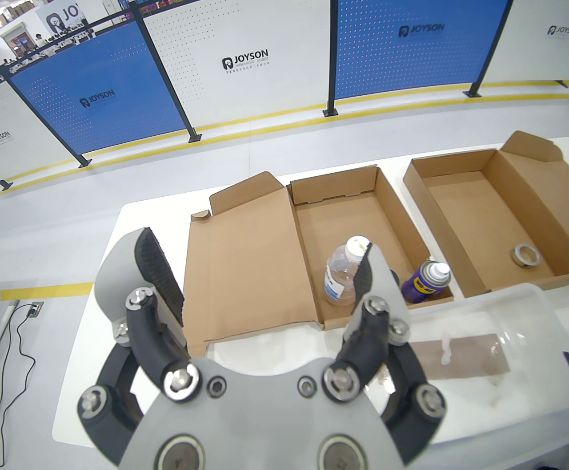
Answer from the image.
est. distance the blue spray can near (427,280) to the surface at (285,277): 0.22 m
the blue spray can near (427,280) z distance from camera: 0.31 m
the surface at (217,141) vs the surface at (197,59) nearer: the surface at (197,59)
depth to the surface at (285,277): 0.39 m
